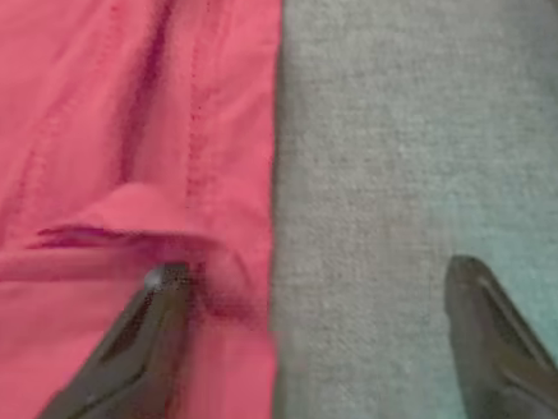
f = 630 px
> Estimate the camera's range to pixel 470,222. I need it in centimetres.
Approximately 10.8 centimetres
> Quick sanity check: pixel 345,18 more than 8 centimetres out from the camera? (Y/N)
Y
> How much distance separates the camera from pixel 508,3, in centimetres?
Approximately 13.7 centimetres
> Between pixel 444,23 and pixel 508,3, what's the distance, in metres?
Approximately 0.016 metres
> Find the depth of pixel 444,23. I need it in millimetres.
Approximately 136 millimetres
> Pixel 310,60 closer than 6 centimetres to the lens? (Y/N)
N
